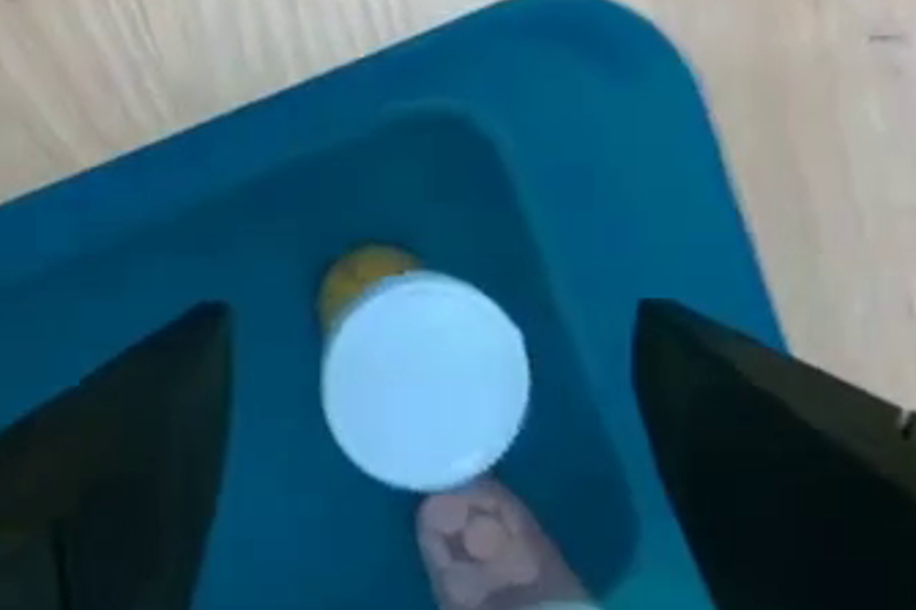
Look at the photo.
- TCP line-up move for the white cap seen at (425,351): Left by 0.1 centimeters, down by 0.2 centimeters.
